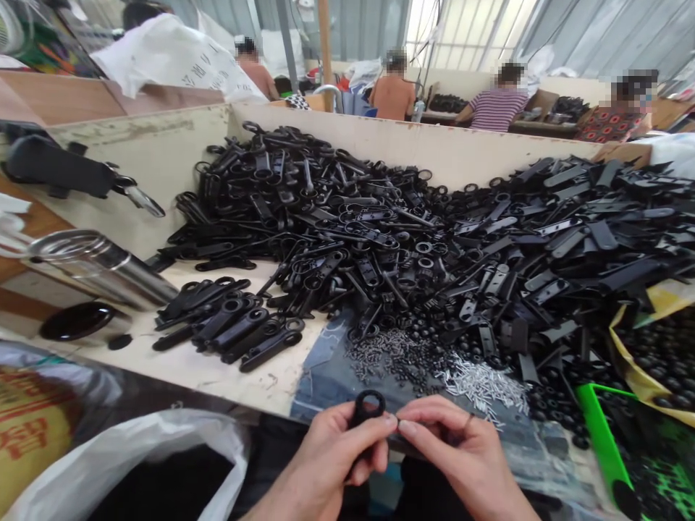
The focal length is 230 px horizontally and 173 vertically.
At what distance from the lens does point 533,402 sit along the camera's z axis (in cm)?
29.0

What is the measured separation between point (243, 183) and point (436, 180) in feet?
1.369

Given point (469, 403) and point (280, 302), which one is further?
point (280, 302)

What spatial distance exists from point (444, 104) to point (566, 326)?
2.724 meters

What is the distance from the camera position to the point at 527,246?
0.372 m

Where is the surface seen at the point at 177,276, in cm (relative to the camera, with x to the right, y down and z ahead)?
(-32.6, 4.1, 47.0)

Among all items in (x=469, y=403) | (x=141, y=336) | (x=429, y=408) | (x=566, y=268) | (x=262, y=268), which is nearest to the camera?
(x=429, y=408)

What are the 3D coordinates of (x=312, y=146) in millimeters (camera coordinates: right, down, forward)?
(-71, -322, 489)

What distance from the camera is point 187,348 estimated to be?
14.20 inches

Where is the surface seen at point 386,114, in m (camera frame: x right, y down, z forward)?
(0.328, -1.570, 1.818)

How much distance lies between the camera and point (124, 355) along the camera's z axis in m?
0.366

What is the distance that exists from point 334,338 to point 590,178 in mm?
558

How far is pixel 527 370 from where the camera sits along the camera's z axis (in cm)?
30.4

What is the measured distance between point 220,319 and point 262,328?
64mm

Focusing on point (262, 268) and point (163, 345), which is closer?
point (163, 345)

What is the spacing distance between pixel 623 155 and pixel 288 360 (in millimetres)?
723

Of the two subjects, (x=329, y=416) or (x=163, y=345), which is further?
(x=163, y=345)

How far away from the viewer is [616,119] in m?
1.349

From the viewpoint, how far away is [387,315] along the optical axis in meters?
0.374

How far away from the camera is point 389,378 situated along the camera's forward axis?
1.066ft

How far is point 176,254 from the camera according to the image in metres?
0.483

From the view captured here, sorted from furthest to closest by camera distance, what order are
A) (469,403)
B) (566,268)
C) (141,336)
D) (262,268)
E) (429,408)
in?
(262,268) → (141,336) → (566,268) → (469,403) → (429,408)

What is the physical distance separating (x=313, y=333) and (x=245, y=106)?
0.624m
